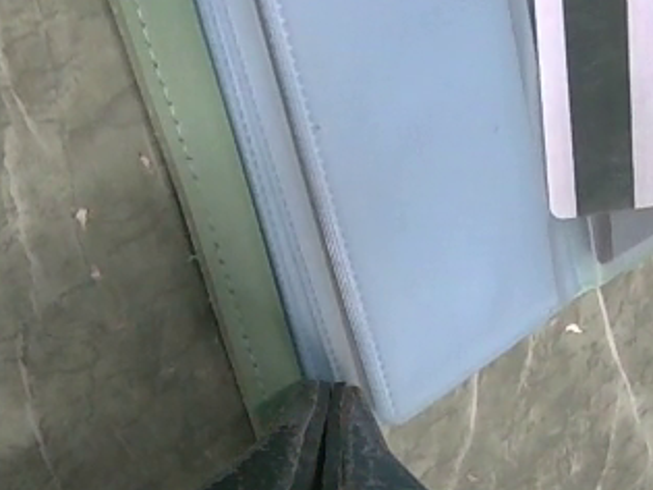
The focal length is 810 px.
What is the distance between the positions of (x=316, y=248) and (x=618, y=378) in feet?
0.370

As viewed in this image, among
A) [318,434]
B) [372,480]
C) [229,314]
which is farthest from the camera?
[229,314]

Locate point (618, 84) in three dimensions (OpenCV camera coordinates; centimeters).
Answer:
(6.2, -3.4, 17.1)

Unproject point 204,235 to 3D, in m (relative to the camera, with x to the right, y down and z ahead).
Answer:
(-0.020, -0.001, 0.136)

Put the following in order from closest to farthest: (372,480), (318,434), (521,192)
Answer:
(372,480) → (318,434) → (521,192)

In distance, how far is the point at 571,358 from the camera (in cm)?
19.9

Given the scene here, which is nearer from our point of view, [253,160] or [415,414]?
[253,160]

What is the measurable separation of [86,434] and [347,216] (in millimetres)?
56

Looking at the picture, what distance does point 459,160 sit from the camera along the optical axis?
0.155 metres

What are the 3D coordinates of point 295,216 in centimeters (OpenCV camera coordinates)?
(-0.5, -0.4, 13.7)

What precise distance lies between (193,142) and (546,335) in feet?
0.339

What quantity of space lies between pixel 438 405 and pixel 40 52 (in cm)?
10.6

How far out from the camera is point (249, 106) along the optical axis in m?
0.131

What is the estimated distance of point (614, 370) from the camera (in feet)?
0.688

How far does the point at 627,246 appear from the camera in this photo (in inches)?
7.57

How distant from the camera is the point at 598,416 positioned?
8.23 inches

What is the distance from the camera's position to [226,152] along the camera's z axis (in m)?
0.134

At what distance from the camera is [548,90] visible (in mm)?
167

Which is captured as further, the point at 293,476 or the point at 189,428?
the point at 189,428

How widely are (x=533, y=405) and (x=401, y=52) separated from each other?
95 millimetres

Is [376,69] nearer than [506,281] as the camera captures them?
Yes

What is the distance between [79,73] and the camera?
12.5cm

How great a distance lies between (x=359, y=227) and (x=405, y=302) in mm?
18
